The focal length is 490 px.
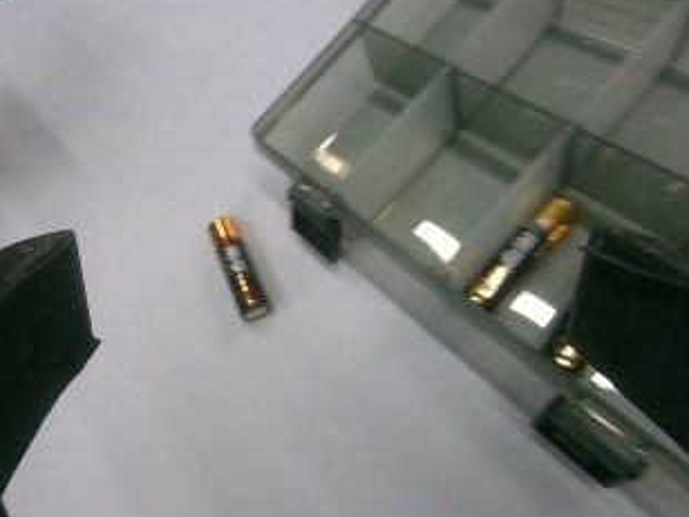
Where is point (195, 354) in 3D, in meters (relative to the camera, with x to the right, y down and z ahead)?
(-0.067, 0.044, 0.214)

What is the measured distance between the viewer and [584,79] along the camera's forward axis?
0.677 ft

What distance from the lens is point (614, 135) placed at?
0.195m

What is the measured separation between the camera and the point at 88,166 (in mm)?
279

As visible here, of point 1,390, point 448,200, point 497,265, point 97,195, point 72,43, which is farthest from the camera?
point 72,43

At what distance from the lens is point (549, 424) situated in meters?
0.156

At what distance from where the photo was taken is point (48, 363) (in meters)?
0.070

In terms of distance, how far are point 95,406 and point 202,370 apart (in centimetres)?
6.0

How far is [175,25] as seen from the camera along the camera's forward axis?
299mm

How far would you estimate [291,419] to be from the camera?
7.53 inches

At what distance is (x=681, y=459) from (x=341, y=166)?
15.8 centimetres

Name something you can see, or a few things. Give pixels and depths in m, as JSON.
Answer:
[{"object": "loose battery", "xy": [240, 265], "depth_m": 0.209}]

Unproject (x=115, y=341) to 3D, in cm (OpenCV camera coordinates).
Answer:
(-11.4, 4.1, 22.9)

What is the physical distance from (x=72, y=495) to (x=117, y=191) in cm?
15.7

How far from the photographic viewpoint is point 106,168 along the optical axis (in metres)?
0.273

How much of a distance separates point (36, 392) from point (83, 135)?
0.272 m

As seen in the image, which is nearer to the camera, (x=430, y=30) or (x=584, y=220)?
(x=584, y=220)

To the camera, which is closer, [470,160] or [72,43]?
[470,160]
